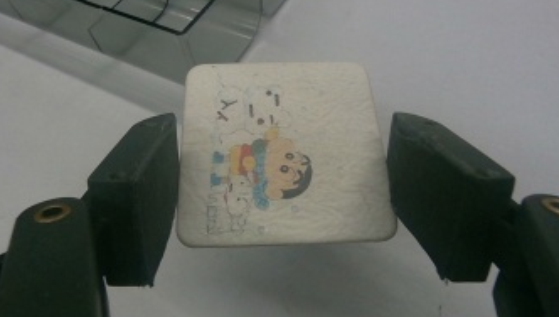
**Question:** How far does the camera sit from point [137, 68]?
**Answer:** 7.4 in

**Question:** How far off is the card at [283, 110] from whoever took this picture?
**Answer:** 4.0 in

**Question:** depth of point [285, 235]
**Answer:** 3.5 in

